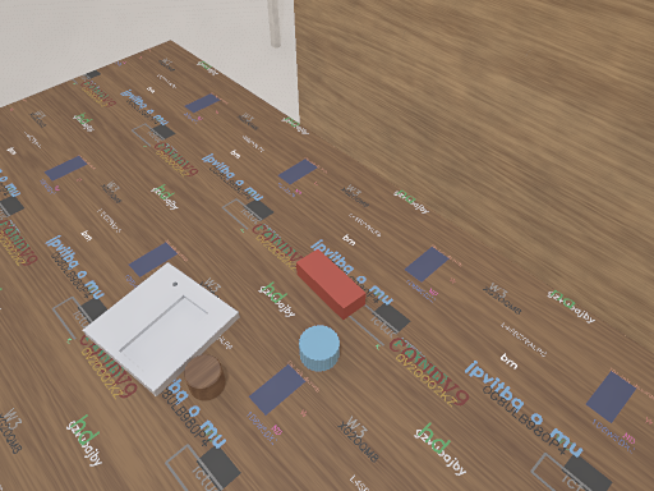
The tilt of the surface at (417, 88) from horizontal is 90°.
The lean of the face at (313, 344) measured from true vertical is 90°.
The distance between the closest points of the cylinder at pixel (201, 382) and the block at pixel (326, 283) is 10.3 centimeters.
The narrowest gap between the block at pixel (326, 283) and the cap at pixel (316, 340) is 2.1 centimeters.
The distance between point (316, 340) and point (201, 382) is 9.1 centimeters.
